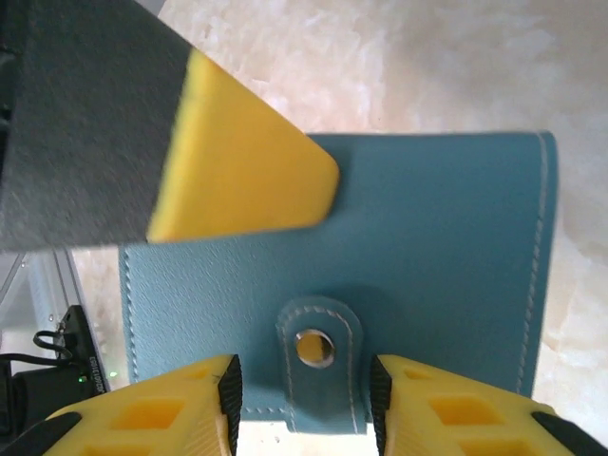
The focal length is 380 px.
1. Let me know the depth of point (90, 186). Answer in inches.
About 2.7 inches from the camera.
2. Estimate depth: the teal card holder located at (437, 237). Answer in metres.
Estimated at 0.084 metres.
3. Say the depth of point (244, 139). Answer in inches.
Its depth is about 2.8 inches.
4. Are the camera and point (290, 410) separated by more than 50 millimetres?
Yes.
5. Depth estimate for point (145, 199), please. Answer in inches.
The depth is 2.7 inches.
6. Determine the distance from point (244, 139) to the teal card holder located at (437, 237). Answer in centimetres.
Straight line: 4.7 centimetres.
